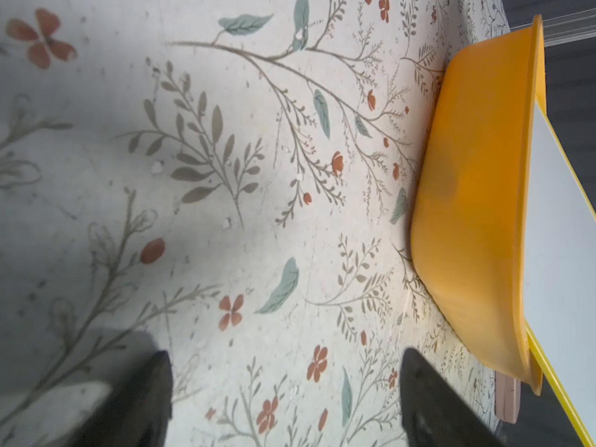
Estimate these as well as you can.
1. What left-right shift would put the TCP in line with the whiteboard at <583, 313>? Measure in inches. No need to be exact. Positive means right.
10
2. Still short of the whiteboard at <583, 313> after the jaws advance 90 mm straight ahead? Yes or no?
Yes
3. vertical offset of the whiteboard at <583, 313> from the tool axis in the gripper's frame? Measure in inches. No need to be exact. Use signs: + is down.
5
